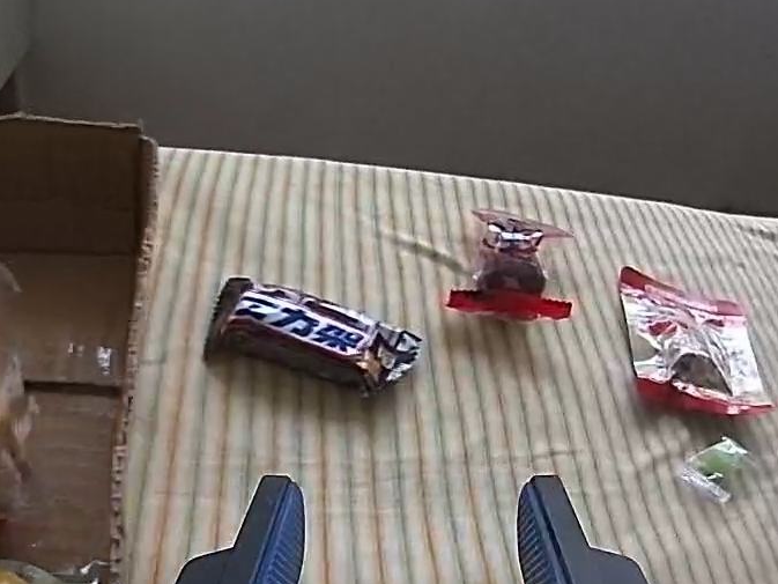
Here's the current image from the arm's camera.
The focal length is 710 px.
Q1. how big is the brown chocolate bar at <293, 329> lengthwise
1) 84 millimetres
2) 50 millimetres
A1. 1

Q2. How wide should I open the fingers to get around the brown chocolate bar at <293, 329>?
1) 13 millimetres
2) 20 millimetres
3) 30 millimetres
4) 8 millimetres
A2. 3

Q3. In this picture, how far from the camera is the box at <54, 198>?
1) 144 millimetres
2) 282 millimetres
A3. 2

